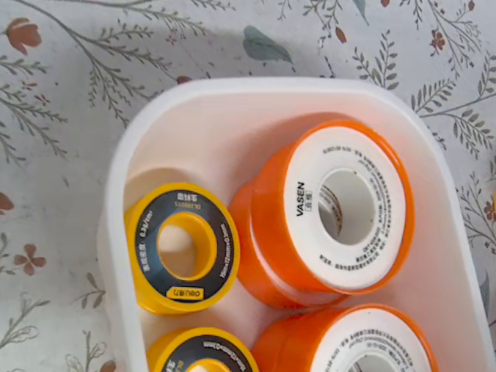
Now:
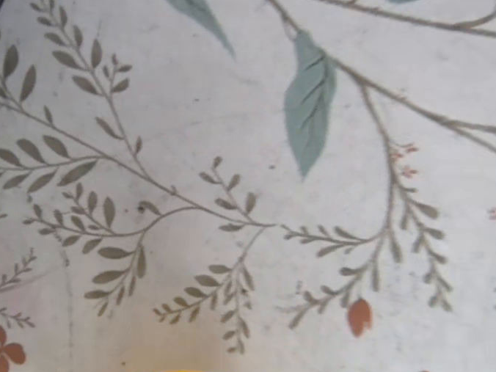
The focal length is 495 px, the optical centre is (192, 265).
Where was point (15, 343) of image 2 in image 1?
out of view
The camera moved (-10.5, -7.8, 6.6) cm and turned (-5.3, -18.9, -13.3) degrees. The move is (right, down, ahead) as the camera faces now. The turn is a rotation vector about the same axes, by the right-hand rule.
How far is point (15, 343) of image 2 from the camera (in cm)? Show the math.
Match in image 1: out of view, so can't triangulate
Depth by eye ≈ 14.0 cm
